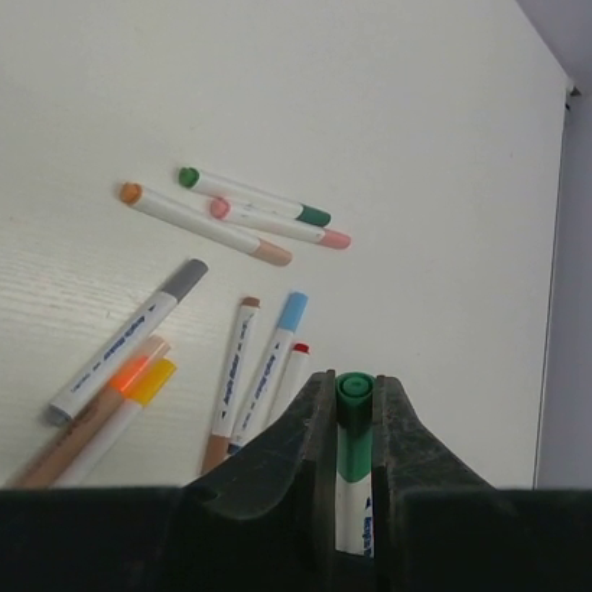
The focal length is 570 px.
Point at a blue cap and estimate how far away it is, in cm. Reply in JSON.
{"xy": [296, 302], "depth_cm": 40.7}
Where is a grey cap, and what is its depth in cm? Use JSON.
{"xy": [194, 270], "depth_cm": 34.3}
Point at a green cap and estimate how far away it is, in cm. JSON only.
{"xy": [354, 386], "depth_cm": 13.7}
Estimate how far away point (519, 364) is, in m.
0.699
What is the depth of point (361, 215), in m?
0.469
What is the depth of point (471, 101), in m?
0.604
